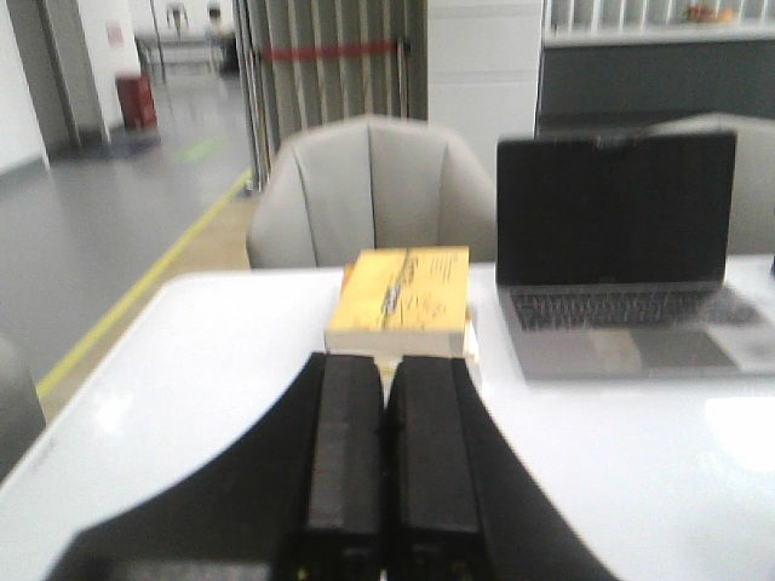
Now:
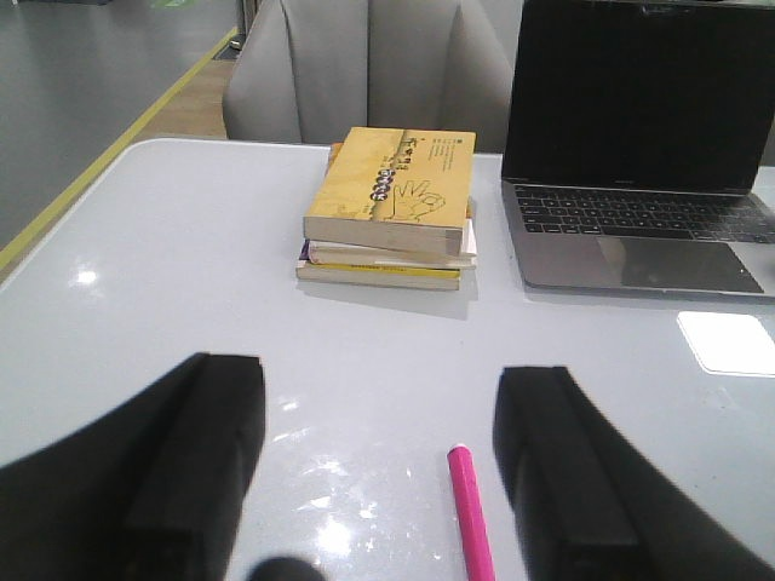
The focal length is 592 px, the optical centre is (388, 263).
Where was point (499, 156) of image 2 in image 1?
[493, 266]
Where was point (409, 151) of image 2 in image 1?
[412, 268]
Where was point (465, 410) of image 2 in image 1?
hidden
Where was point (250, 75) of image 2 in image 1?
[269, 215]
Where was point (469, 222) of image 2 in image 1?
[469, 325]
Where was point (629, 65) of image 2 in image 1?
[594, 183]
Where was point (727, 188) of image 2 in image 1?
[701, 277]
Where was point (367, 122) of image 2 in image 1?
[374, 244]
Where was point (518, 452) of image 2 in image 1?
on the gripper
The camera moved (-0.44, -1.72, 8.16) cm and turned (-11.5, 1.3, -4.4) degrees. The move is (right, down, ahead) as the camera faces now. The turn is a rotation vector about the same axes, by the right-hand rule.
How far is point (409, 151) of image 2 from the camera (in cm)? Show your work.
In image 1: (412, 268)
Lens distortion: small
With the camera's turn undone = (412, 268) rotated by (11.5, -1.3, 4.4) degrees = (403, 149)
Parallax in x = 403 − 409 = -6 px, too small to triangulate
Depth by eye ≈ 64.7 cm
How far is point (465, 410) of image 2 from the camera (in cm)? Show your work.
In image 1: hidden, so can't triangulate
Depth by eye ≈ 43.8 cm
